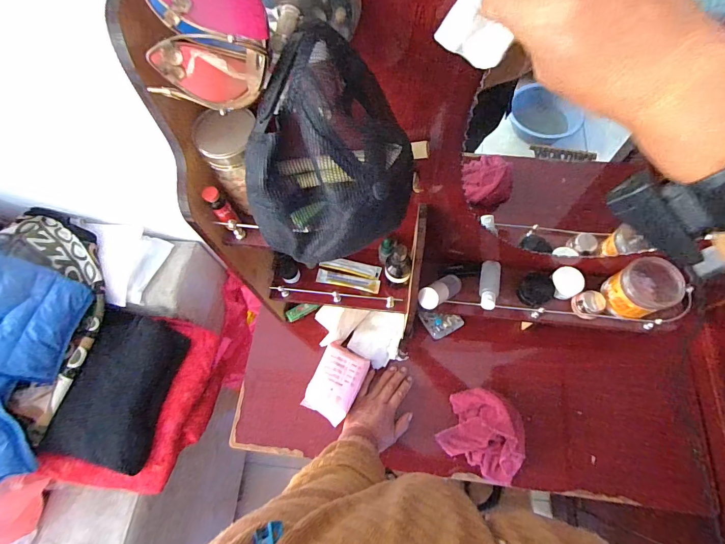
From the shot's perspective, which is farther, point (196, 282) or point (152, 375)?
point (196, 282)

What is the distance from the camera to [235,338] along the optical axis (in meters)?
1.016

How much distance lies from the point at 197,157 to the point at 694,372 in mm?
988

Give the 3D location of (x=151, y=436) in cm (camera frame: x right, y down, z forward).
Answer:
(-40.9, 31.9, 71.4)

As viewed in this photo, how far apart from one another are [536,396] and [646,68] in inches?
39.65

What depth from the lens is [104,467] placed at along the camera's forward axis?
0.709 m

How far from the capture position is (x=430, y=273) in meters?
0.716

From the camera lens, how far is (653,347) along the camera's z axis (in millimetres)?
834

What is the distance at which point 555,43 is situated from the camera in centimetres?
22.3

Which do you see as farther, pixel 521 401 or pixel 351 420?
pixel 521 401

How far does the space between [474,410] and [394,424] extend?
0.153 metres

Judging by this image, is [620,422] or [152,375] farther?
[620,422]

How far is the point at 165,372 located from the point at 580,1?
827mm

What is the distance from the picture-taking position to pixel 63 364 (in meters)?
0.705

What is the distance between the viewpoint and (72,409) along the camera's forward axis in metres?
0.699

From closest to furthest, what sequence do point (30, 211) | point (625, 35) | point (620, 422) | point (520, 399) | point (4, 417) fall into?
1. point (625, 35)
2. point (4, 417)
3. point (30, 211)
4. point (620, 422)
5. point (520, 399)

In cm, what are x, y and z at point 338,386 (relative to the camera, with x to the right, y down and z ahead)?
(-4.5, 21.7, 69.7)

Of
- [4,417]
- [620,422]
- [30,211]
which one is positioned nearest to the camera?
[4,417]

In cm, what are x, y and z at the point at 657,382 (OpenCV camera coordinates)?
(65.5, 24.5, 82.0)

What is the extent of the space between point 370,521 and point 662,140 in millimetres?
313

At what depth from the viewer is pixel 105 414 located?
713 millimetres

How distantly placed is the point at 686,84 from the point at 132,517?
1003mm

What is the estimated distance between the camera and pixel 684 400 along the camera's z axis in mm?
771
